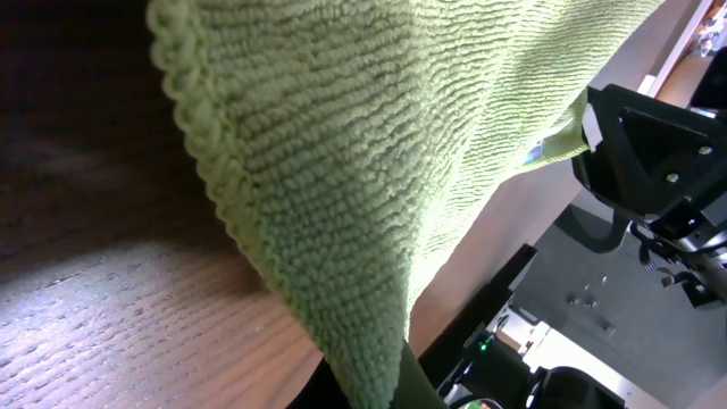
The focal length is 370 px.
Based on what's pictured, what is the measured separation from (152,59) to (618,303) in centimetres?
384.4

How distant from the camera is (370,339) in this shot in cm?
7.5

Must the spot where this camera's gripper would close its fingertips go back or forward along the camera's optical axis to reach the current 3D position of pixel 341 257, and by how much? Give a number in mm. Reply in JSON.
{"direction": "back", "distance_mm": 18}

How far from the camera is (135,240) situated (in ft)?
0.236

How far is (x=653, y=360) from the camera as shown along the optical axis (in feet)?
9.969

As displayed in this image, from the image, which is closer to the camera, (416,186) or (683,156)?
(416,186)

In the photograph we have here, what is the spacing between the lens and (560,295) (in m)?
3.346

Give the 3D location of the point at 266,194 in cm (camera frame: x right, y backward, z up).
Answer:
(-1.9, -6.9, 0.2)

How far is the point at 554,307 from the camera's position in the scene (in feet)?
11.106

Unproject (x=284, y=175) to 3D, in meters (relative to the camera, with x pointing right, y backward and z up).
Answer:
(-0.015, -0.069, 0.006)

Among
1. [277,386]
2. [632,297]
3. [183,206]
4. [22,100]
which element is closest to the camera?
[22,100]

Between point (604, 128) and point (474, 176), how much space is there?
0.112 metres

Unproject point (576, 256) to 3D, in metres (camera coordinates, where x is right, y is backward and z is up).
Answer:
(1.851, -3.231, -0.450)

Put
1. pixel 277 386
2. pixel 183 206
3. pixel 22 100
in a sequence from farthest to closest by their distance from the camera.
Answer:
pixel 277 386 → pixel 183 206 → pixel 22 100

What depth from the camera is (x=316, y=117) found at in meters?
0.070

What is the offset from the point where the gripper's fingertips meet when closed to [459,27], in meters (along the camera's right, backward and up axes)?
(0.027, -0.006, 0.082)

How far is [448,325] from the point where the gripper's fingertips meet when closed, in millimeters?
330

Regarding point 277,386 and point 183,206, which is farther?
point 277,386

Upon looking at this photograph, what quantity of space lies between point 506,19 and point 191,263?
4.51 inches

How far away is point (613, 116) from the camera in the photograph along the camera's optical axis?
0.207m

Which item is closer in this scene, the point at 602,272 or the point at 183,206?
the point at 183,206

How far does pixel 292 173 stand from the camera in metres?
0.070

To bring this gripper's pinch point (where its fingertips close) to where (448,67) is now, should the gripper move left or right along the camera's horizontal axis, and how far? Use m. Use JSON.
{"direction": "right", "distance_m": 0.023}

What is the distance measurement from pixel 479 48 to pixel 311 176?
7.1cm

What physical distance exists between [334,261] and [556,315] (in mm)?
3892

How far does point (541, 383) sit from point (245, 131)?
0.409m

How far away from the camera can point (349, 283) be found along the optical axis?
0.257 ft
